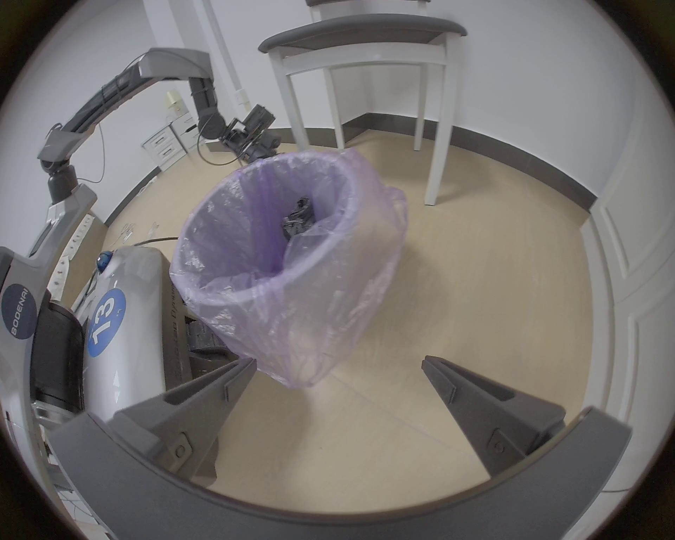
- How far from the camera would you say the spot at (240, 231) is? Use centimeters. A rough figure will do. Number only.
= 26
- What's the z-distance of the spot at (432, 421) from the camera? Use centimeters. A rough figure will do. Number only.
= 23
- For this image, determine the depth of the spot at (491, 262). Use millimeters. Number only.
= 346
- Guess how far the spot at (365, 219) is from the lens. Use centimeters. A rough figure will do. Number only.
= 15
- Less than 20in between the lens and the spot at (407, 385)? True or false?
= true
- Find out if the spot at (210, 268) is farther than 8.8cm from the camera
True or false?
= true
